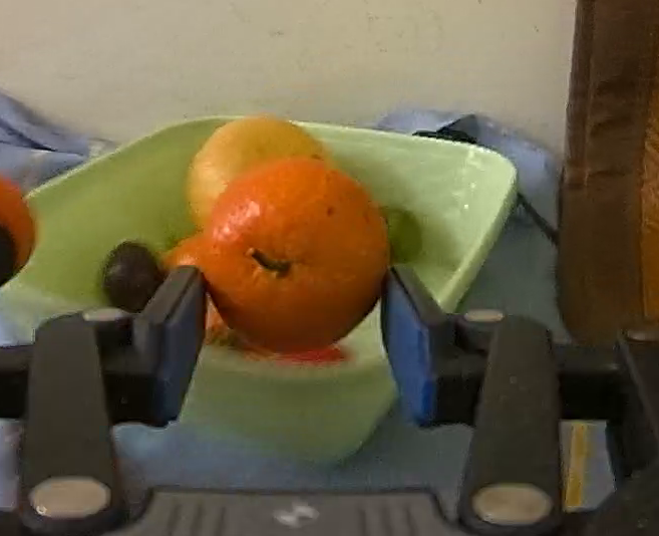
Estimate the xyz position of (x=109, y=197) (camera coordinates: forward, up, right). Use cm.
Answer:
(32.2, 3.0, -9.7)

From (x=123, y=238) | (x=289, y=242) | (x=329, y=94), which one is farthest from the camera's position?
(x=329, y=94)

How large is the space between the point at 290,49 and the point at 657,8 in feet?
0.595

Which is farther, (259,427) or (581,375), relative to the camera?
(259,427)

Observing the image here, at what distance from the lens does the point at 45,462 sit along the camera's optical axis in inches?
2.59

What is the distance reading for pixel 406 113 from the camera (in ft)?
1.201

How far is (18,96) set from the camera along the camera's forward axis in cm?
43.1

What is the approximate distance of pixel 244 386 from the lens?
20.1 cm

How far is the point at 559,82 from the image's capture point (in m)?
0.339

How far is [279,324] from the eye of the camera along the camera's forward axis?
0.139 meters

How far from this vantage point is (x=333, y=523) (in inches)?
2.33

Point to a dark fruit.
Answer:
(130, 273)

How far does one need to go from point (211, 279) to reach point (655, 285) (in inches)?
8.52

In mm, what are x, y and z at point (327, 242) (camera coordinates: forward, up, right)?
(137, 5, 0)

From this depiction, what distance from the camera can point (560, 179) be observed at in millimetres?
346

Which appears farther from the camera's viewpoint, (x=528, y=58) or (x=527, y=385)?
(x=528, y=58)

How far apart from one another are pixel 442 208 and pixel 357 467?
0.135 metres

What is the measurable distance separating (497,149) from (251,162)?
120mm
